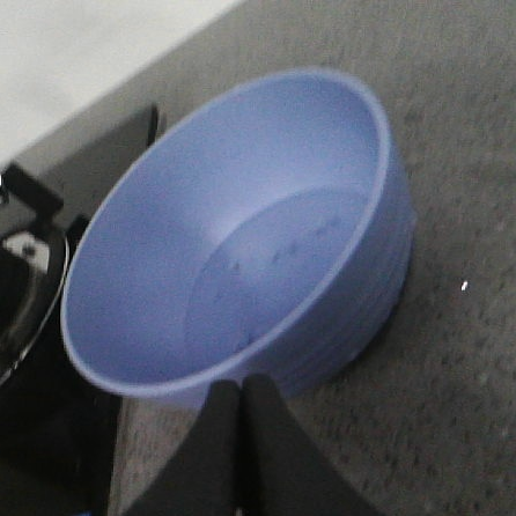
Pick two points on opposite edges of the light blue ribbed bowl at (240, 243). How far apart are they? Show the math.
Actual span ≈ 13.6 cm
Edges: (63, 300), (408, 196)
Span in the image = √((408 - 63)² + (300 - 196)²) = 360 px
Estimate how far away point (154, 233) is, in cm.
25.8
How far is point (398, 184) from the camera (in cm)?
17.8
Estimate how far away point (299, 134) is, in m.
0.237
